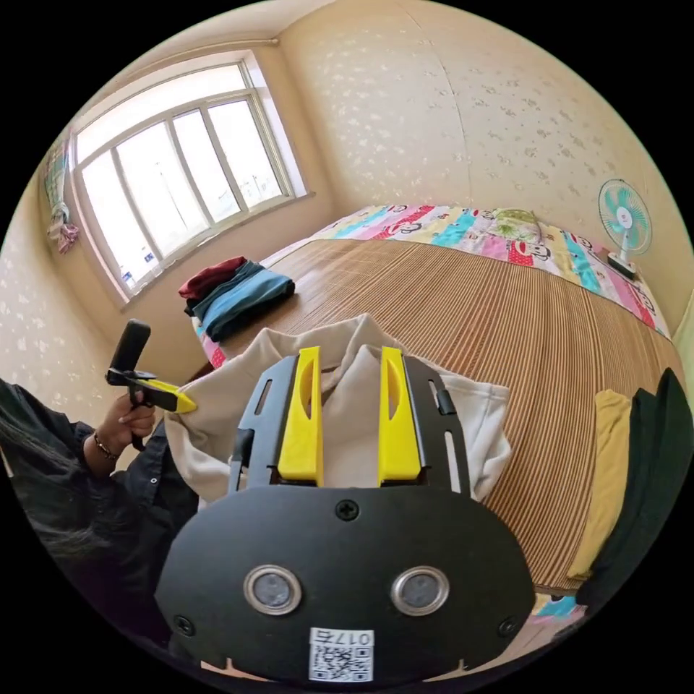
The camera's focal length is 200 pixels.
**Question:** Locate the striped bamboo mat with one point.
**Answer:** x=506, y=340

